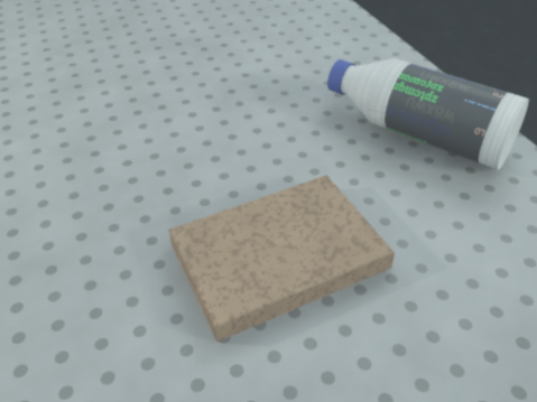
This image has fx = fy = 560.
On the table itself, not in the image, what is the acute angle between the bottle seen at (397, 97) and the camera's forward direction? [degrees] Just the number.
54

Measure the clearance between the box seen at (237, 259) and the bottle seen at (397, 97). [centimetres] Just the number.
8.2

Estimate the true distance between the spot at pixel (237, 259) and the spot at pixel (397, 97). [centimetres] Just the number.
19.4

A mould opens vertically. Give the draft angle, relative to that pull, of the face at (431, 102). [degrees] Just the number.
41

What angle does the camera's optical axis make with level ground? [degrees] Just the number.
44

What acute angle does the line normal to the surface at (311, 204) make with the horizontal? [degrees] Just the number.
90

